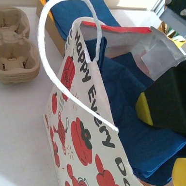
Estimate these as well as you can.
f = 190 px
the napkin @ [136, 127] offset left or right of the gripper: right: 2.5 inches
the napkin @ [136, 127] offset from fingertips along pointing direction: 3.8 inches
